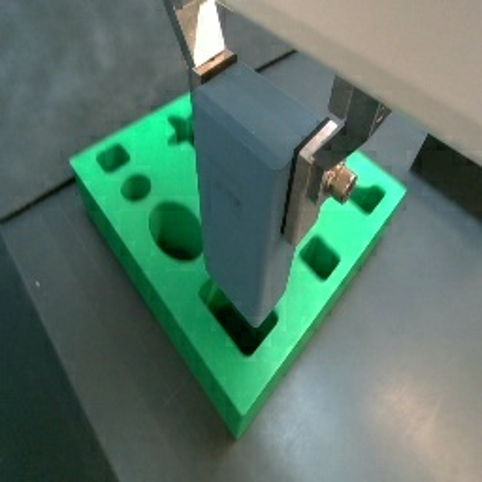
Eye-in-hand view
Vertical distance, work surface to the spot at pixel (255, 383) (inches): 1.9
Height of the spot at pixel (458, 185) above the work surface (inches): 0.6
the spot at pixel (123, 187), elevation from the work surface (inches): 1.8
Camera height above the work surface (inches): 9.1
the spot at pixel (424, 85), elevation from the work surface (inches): 8.0
